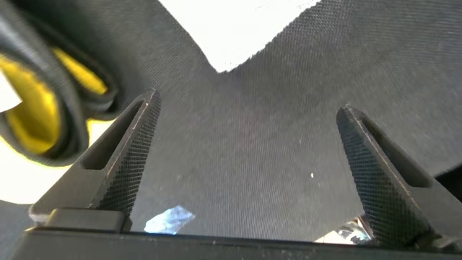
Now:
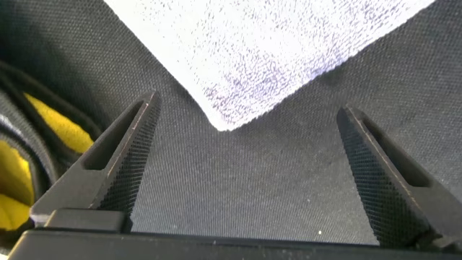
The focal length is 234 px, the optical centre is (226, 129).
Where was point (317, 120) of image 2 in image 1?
[304, 60]
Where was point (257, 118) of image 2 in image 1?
[251, 57]
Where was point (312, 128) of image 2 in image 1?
[300, 69]
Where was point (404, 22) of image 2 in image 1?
out of view
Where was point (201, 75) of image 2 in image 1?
[201, 17]
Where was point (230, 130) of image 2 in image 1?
[228, 71]
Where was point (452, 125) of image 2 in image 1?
[421, 60]
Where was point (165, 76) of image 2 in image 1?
[169, 23]
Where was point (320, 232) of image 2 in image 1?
[312, 175]
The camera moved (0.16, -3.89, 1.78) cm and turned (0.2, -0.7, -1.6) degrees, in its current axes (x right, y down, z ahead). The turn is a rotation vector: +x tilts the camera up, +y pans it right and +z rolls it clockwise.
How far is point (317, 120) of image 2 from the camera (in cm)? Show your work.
In image 1: (304, 60)
Lens distortion: small
With the camera's turn undone = (304, 60) rotated by (-0.2, 0.7, 1.6) degrees = (309, 63)
Disparity in y = 63 - 120 = -57 px
Pixels from centre = 63 - 129 = -66 px
Depth = (focal length * move down - pixels from centre * move ahead) / disparity = (234 * (-3.89) - (-66) * 1.78) / (-57) = (-910.26 - (-117.48)) / (-57) = -792.78 / (-57) = 13.9 cm
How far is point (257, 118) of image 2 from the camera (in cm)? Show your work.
In image 1: (251, 57)
Lens distortion: small
With the camera's turn undone = (251, 57) rotated by (-0.2, 0.7, 1.6) degrees = (256, 59)
Disparity in y = 59 - 118 = -59 px
Pixels from centre = 59 - 129 = -70 px
Depth = (focal length * move down - pixels from centre * move ahead) / disparity = (234 * (-3.89) - (-70) * 1.78) / (-59) = (-910.26 - (-124.6)) / (-59) = -785.66 / (-59) = 13.3 cm
